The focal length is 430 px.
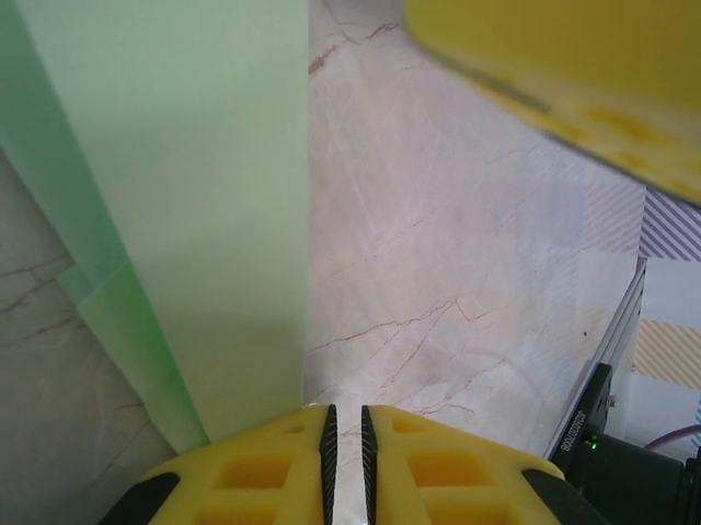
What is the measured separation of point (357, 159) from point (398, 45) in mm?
30

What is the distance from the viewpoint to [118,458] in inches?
2.54

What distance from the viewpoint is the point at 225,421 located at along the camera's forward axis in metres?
0.077

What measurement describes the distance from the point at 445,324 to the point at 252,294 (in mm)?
80

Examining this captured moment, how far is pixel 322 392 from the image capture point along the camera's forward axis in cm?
9.8

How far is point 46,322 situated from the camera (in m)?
0.055

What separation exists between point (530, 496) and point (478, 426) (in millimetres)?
129

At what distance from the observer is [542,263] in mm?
207

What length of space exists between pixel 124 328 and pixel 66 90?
1.27 inches

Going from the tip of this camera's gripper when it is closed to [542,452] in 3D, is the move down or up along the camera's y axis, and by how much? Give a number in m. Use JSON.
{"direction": "down", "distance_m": 0.084}

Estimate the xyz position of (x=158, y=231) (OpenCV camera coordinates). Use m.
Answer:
(-0.027, -0.005, 0.063)

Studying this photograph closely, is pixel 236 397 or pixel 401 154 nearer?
pixel 236 397

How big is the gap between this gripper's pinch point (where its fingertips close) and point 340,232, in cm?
4.2

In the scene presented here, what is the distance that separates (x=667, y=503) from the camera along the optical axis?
268 millimetres

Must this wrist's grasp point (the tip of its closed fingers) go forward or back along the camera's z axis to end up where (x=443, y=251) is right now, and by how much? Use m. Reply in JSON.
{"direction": "forward", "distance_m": 0.037}

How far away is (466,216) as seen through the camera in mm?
138

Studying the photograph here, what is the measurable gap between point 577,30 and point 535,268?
0.178 meters

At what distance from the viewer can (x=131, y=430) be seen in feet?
0.215

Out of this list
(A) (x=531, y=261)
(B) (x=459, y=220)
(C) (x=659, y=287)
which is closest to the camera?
(B) (x=459, y=220)

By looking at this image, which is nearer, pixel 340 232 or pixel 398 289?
pixel 340 232

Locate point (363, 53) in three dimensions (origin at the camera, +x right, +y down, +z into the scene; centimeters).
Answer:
(0.4, -4.5, 9.1)

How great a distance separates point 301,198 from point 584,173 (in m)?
0.217

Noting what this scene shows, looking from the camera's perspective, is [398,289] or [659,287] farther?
[659,287]

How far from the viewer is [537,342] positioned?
221 mm

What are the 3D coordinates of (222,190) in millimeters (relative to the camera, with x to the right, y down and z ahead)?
(-20, -12, 69)

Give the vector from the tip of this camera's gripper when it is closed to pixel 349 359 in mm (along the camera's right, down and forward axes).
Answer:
(1, -12, 11)

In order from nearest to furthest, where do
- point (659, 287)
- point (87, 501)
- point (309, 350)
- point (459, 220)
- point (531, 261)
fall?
1. point (87, 501)
2. point (309, 350)
3. point (459, 220)
4. point (531, 261)
5. point (659, 287)
